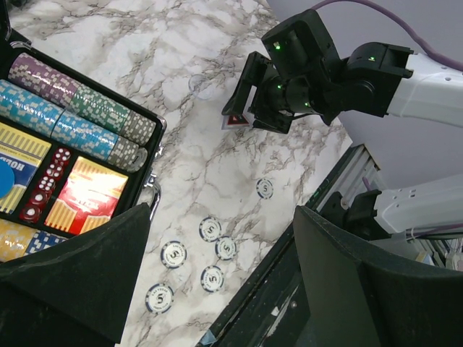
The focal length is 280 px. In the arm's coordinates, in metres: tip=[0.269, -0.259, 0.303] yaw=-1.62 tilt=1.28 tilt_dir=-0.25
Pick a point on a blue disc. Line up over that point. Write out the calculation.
Blue disc: pixel (3, 181)
Spot straight below the gripper: (110, 251)
Gap right in the picture ≈ -0.124 m
Gap up in the picture ≈ 0.063 m
Picture right, in the arm's axes = (cos(yaw), sin(yaw)) = (cos(-1.62), sin(-1.62)) = (-0.049, -0.999)
Picture up, in the arm's axes = (-sin(yaw), cos(yaw)) = (0.999, -0.049)
Move = gap right × picture right + gap up × picture up = -0.124 × (-0.049, -0.999) + 0.063 × (0.999, -0.049) = (0.069, 0.121) m
Target = tip + move = (0.269, -0.259) + (0.069, 0.121) = (0.338, -0.138) m
Distance to move = √(0.069² + 0.121²) = 0.139 m
Already lined up (within 0.02 m)? 0.139 ≥ 0.02, so no
